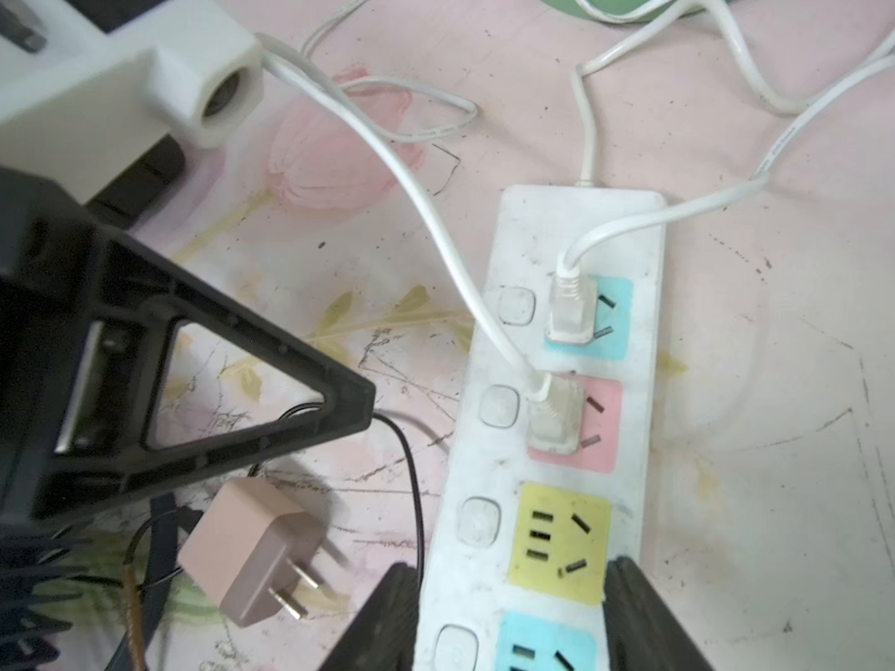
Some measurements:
Locate a smooth pinkish adapter and estimate the distance from the camera (millimetres). Write 'unknown' for anything that's not in the picture.

x=245, y=559, 181 mm

Where in the image do you see the strip, and how far from the camera (in millimetres)? Write 'unknown' for anything that's not in the picture.

x=527, y=230, 202 mm

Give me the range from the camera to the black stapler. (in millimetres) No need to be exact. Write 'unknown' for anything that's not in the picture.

unknown

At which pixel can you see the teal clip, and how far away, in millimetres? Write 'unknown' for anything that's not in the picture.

unknown

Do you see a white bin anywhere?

No.

